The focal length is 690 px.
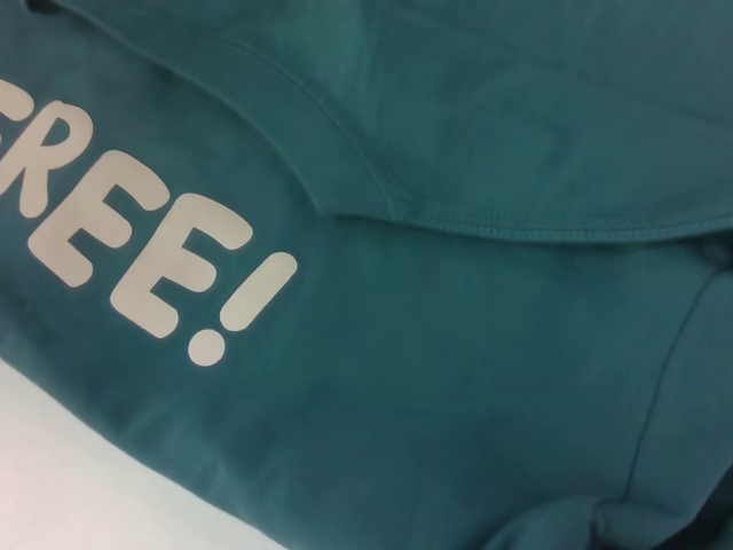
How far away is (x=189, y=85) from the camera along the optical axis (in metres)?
0.295

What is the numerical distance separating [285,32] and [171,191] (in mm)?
86

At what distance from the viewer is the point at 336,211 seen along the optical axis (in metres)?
0.263

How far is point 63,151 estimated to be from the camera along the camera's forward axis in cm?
29.0

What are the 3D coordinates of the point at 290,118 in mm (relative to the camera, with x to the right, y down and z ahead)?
(-33, -64, 280)

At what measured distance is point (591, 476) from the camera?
22.0cm

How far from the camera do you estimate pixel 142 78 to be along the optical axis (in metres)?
0.299

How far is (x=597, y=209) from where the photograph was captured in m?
0.249

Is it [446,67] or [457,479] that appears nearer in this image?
[457,479]

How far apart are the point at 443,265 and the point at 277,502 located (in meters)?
0.099

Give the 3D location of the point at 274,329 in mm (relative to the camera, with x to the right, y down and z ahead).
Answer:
(-36, 19, 251)

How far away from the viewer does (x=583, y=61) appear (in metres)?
0.277

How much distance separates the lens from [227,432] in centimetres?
23.6

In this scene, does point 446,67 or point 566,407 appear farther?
point 446,67

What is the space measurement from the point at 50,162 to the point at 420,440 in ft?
0.621

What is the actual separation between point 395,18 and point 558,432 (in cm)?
18.1

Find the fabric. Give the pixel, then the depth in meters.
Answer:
(596, 526), 0.213 meters
